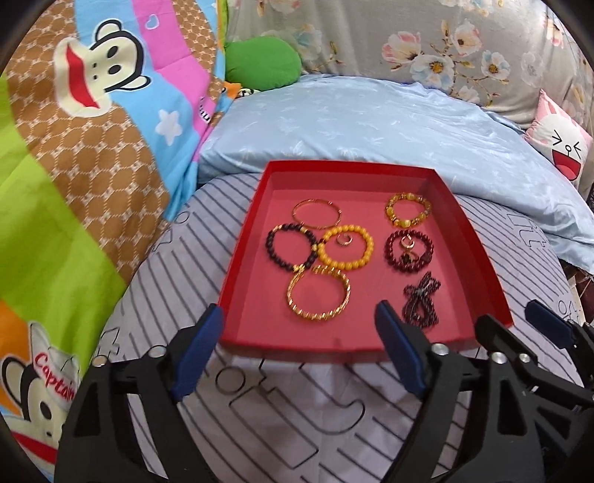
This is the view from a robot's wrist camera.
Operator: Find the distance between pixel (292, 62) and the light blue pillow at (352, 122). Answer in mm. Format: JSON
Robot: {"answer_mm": 602}
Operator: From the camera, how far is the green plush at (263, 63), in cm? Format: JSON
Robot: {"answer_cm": 67.1}
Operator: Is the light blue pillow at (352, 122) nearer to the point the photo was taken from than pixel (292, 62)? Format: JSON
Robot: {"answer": true}
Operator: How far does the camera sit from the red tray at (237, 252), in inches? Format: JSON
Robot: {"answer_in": 7.5}
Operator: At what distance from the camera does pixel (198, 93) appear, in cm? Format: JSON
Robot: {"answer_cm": 35.5}
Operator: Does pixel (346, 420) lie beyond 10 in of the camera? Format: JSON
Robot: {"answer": false}
